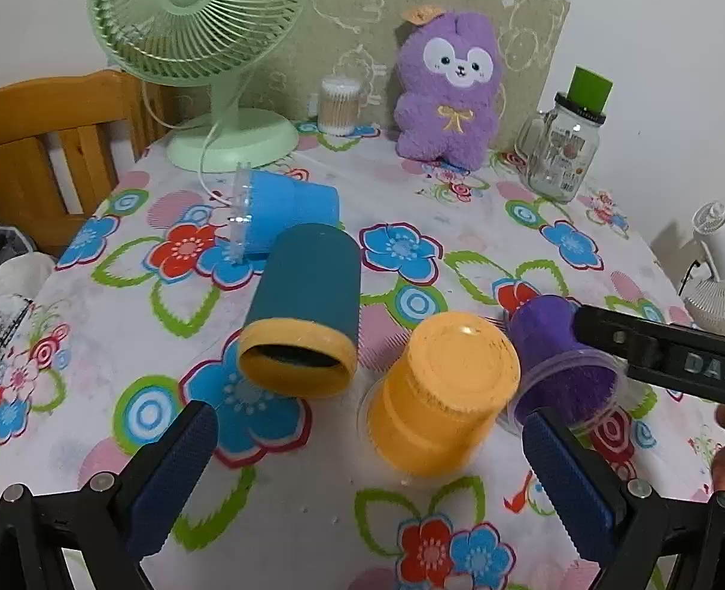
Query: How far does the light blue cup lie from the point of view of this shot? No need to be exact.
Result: 10 inches
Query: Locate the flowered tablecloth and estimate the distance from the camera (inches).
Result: 305,552, 6 inches
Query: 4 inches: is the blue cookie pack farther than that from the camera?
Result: blue cookie pack not found
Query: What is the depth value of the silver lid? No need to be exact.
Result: not in view
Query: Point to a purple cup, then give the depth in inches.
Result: 562,360, 7 inches
